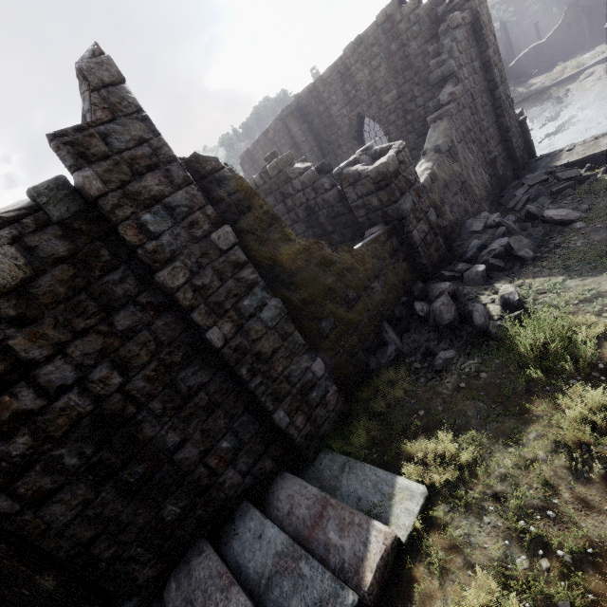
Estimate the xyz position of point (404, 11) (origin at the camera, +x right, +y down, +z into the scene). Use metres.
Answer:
(4.25, -12.27, 12.77)

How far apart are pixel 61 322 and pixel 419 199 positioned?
8.02 metres

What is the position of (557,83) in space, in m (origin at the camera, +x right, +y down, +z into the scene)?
(26.15, -22.63, 31.28)

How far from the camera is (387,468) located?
15.7 ft

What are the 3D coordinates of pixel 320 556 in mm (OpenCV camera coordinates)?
(211, 3208, 3852)

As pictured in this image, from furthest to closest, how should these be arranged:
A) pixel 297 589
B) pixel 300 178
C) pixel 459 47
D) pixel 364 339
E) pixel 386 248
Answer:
pixel 459 47
pixel 300 178
pixel 386 248
pixel 364 339
pixel 297 589

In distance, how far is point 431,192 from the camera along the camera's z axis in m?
9.19

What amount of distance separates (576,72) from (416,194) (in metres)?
38.2

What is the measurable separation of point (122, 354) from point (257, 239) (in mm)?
2784

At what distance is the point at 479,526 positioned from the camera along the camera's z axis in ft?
11.7

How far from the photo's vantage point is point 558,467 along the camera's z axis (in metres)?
3.64

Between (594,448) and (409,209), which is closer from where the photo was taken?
(594,448)

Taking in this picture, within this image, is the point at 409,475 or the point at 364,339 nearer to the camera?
the point at 409,475

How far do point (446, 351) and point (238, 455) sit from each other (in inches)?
174

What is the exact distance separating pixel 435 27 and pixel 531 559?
56.3 feet

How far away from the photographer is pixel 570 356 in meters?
4.76

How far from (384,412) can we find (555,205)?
9696 mm

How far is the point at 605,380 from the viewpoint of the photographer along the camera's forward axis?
4246mm

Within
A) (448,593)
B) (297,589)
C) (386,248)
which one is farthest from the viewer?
(386,248)

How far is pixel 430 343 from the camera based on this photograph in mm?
6555

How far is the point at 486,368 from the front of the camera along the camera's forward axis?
5453 mm

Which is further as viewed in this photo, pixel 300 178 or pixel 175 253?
pixel 300 178

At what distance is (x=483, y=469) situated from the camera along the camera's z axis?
4.02 metres
